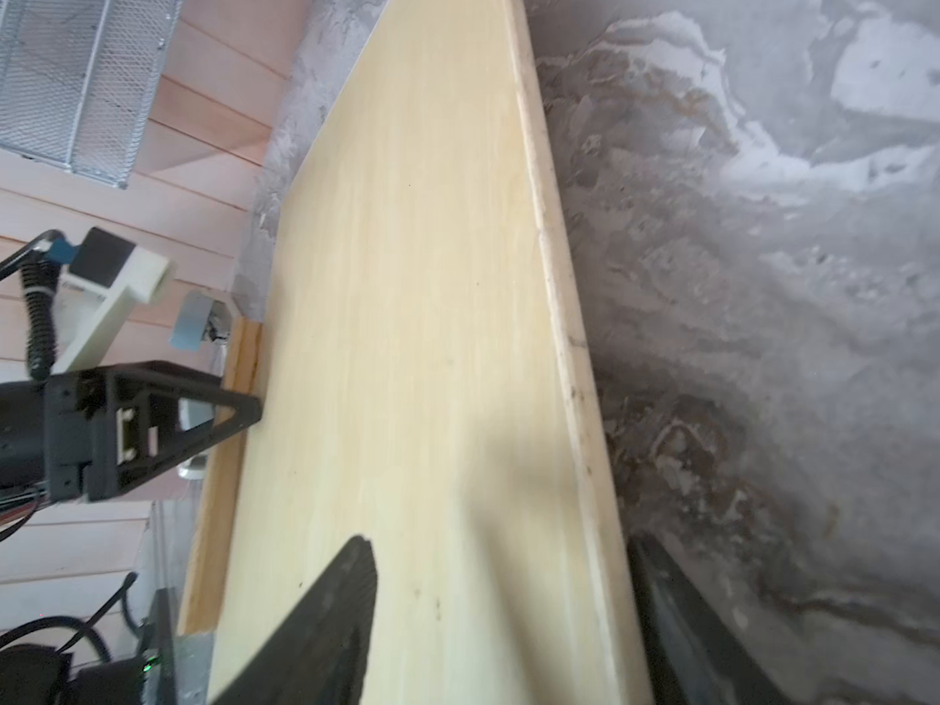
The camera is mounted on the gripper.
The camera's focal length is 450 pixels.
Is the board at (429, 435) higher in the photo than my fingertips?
Yes.
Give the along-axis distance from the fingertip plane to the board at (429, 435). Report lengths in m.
About 0.04 meters.
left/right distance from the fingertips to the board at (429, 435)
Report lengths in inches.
1 inch to the left.
